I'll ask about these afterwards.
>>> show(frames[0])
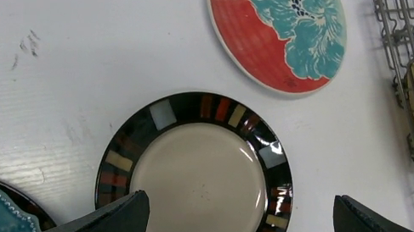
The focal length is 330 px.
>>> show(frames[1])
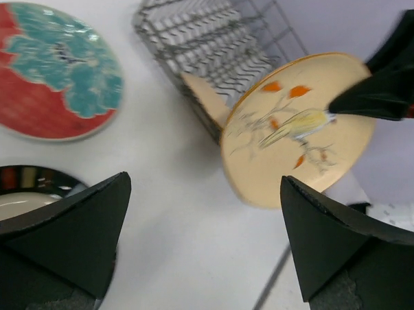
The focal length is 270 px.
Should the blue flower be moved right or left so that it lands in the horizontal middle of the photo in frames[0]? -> left
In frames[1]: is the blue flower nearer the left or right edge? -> left
